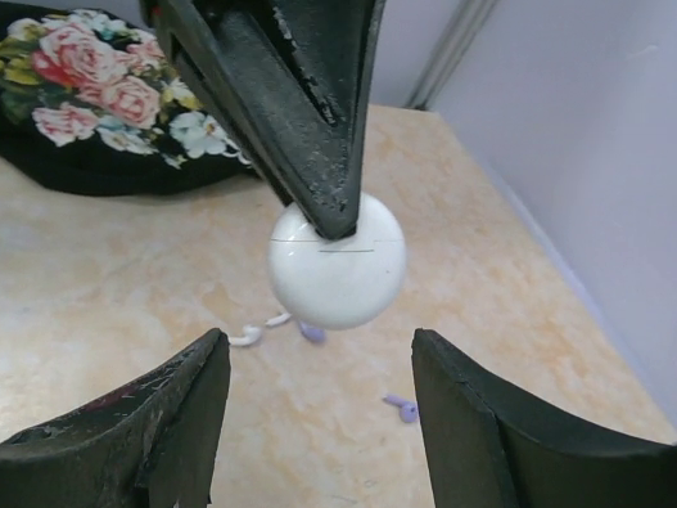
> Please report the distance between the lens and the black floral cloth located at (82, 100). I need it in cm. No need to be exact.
47 centimetres
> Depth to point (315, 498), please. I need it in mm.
348 millimetres
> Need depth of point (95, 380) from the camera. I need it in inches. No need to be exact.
14 inches
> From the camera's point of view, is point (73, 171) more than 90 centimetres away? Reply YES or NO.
NO
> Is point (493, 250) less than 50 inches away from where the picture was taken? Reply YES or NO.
YES
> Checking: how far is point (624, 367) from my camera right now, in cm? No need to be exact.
59 centimetres
